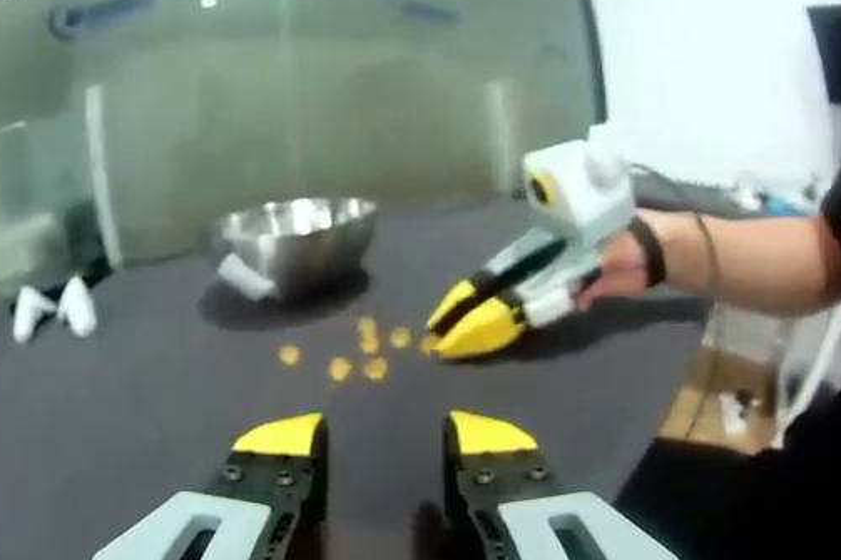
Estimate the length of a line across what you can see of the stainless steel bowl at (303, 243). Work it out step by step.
Real size ≈ 16.1 cm
Opposite edges: (209, 253), (367, 248)
Size in the image = √((367 - 209)² + (253 - 248)²) = 158 px
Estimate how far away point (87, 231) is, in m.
0.527
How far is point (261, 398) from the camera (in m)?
0.221
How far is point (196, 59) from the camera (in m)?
0.561
